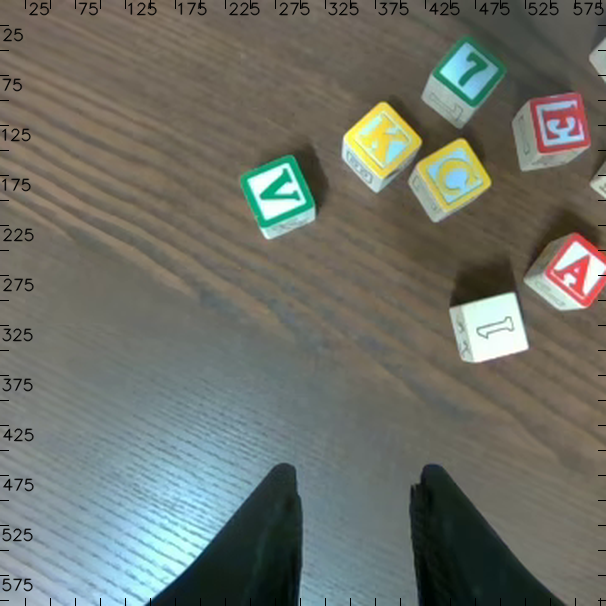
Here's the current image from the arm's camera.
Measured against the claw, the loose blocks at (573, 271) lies right.
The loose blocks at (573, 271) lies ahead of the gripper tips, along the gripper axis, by 19.0 centimetres.
